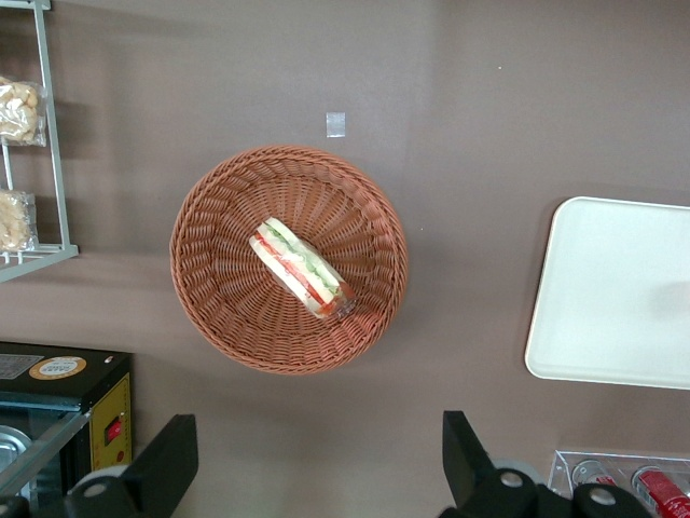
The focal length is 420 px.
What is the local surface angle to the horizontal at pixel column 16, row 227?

14 deg.

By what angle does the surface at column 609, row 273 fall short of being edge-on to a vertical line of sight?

89 deg.

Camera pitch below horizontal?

77 deg.

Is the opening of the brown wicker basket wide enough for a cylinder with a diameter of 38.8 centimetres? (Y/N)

N.

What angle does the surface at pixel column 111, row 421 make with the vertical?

1 deg.

